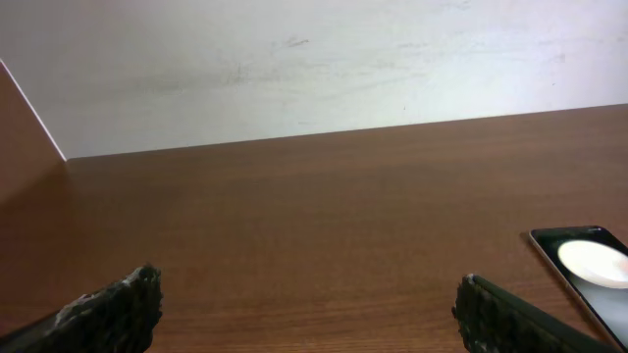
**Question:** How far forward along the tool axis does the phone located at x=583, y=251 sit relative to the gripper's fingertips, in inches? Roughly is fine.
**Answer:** approximately 6 in

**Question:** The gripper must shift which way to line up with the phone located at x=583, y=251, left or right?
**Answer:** right

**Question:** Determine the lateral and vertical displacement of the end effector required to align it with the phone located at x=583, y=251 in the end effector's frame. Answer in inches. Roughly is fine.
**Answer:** 10 in right; 5 in down

